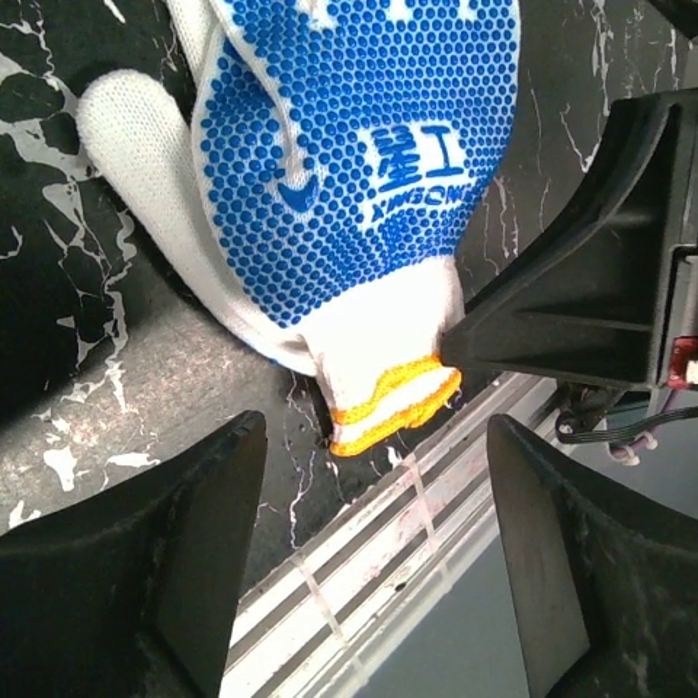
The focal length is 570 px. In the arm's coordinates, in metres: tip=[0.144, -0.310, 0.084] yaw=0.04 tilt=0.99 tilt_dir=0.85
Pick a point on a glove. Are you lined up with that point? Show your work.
Glove: pixel (349, 149)
Going straight down, the gripper lands at: (228, 375)
Offset right in the image ≈ 0.020 m
Offset up in the image ≈ 0.073 m
Image right, in the arm's axes = (cos(yaw), sin(yaw)) = (cos(0.04), sin(0.04)) = (0.999, 0.040)
Image up, in the arm's axes = (-sin(yaw), cos(yaw)) = (-0.040, 0.999)
Move = offset right × image right + offset up × image up = 0.020 × (0.999, 0.040) + 0.073 × (-0.040, 0.999) = (0.017, 0.074) m
New position = tip + move = (0.144, -0.310) + (0.017, 0.074) = (0.161, -0.236) m
Length of the move = √(0.017² + 0.074²) = 0.076 m
Lined up (within 0.02 m)? 0.076 ≥ 0.02, so no
